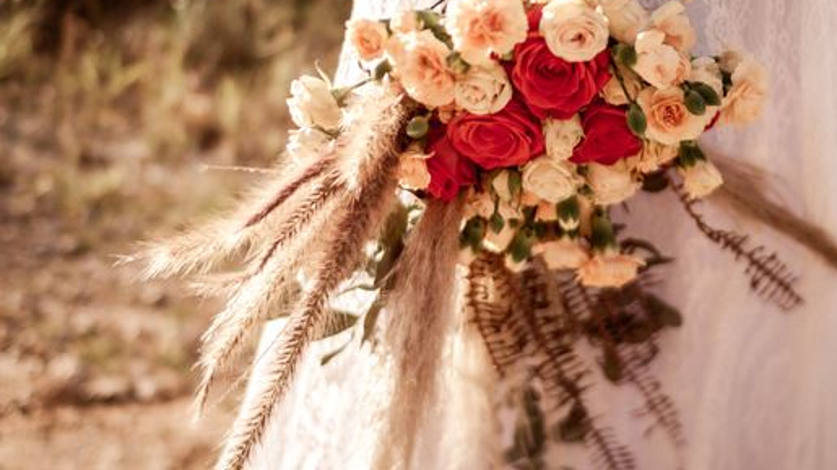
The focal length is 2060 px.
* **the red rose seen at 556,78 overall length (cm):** 4.9
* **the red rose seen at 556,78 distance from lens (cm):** 106.0
